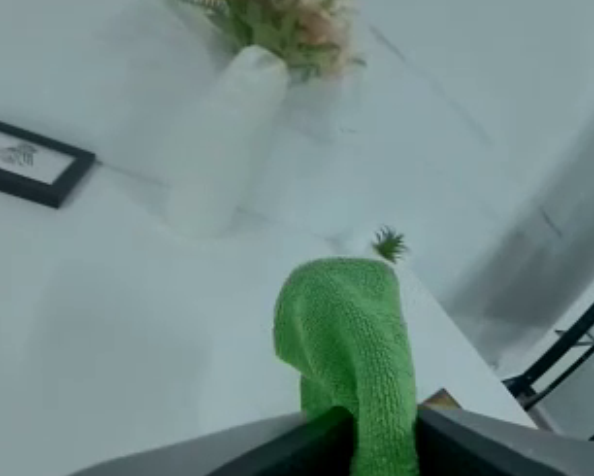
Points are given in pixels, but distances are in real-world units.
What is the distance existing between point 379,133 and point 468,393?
15.89 inches

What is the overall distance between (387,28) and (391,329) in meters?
0.41

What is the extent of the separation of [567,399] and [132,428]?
2.67 metres

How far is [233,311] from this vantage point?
278mm

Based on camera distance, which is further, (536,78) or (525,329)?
(525,329)

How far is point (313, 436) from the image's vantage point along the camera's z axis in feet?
0.24

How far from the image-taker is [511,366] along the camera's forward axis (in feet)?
5.03

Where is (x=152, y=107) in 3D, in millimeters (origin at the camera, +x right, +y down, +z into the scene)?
(-177, -153, 341)

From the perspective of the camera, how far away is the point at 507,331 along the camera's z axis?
1090mm

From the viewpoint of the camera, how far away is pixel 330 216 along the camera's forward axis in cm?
49.4

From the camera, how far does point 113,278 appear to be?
0.24 m

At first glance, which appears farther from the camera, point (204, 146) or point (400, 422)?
point (204, 146)

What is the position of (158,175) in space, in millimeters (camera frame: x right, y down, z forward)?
(-183, -81, 386)

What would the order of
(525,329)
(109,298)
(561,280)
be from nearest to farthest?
1. (109,298)
2. (561,280)
3. (525,329)

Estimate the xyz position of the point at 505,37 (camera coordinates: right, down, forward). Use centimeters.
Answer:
(32.2, -35.0, 35.7)

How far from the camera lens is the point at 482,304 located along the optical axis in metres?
0.85

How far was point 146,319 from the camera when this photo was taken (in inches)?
8.91

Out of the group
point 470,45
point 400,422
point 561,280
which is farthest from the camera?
point 561,280

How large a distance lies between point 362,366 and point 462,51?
19.37 inches

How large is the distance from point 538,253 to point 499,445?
1.06 metres

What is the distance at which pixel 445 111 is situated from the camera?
42.3 cm

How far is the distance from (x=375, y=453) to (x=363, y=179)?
43.5 cm

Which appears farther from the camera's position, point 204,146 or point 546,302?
point 546,302
